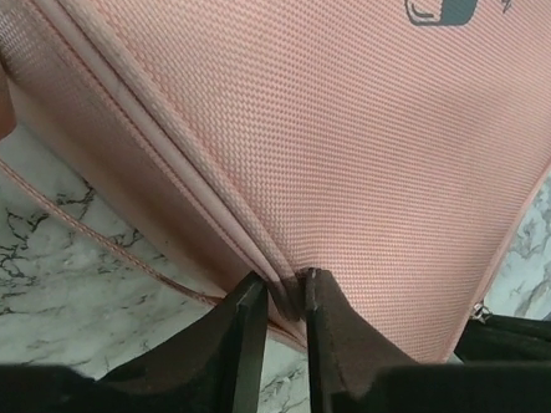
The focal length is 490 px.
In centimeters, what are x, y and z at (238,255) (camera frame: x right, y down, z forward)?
(-1.0, 1.4, 13.6)

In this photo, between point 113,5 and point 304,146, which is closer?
point 113,5

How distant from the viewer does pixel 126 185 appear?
161 mm

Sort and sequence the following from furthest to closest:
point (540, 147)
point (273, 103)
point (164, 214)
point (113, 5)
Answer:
point (540, 147), point (164, 214), point (273, 103), point (113, 5)

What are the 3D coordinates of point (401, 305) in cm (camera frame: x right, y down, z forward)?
(4.5, 3.5, 17.0)

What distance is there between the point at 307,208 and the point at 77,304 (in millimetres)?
110

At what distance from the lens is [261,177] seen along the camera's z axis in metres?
0.128

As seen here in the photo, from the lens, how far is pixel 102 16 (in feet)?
0.345

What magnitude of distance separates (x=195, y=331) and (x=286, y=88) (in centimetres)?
6.9

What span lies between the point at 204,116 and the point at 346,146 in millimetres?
48

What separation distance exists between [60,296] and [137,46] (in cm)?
11.9

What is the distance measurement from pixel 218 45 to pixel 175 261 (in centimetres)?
10.8

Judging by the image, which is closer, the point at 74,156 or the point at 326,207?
the point at 326,207

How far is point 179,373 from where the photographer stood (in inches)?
2.86

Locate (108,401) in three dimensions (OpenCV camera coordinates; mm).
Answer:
(-13, 15, 39)

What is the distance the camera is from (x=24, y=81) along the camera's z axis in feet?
0.470

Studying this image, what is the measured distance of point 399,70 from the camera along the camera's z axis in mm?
157

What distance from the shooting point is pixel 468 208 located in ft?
0.613

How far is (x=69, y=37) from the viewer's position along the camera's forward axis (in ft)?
0.347

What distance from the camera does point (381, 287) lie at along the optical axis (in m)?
0.163

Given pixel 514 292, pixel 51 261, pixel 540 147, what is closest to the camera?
pixel 51 261

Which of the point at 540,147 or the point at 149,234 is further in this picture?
the point at 540,147

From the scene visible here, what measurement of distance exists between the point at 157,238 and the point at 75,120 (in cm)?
6.3
